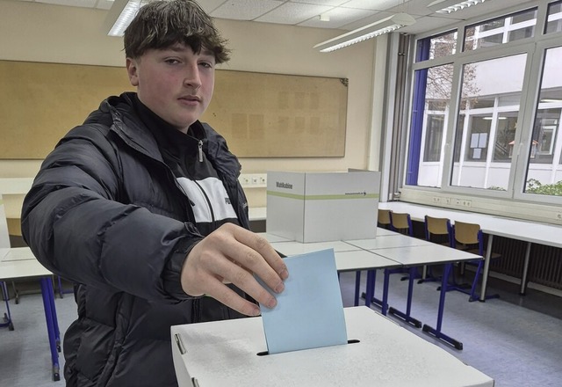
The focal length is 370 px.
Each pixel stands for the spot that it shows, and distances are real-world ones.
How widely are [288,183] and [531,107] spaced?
3.05m

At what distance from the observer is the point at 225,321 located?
0.68 metres

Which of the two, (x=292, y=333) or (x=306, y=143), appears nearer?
(x=292, y=333)

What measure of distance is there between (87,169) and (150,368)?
369mm

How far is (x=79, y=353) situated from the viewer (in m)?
0.69

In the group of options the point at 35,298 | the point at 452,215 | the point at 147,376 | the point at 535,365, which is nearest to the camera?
the point at 147,376

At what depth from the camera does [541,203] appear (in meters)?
4.00

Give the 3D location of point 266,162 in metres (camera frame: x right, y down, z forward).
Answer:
(-0.19, -0.41, 4.93)

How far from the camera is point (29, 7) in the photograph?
3.85m

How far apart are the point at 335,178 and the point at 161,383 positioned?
2128 millimetres

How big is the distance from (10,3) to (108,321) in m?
4.48

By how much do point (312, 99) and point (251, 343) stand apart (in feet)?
15.4

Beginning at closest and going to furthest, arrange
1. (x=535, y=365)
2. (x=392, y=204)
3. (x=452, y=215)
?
(x=535, y=365)
(x=452, y=215)
(x=392, y=204)

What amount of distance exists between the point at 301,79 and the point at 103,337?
466 cm

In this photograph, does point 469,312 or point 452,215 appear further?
point 452,215

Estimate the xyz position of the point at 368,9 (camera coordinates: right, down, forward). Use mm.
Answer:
(981, -2066, 4207)

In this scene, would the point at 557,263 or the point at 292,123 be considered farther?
the point at 292,123

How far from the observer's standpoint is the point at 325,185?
8.75 feet

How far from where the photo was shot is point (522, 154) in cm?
414

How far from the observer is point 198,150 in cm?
94

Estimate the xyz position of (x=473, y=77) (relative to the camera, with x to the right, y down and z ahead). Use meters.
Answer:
(2.46, -1.47, 4.78)

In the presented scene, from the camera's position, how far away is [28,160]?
4.01m

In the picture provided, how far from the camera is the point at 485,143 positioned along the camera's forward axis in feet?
15.3
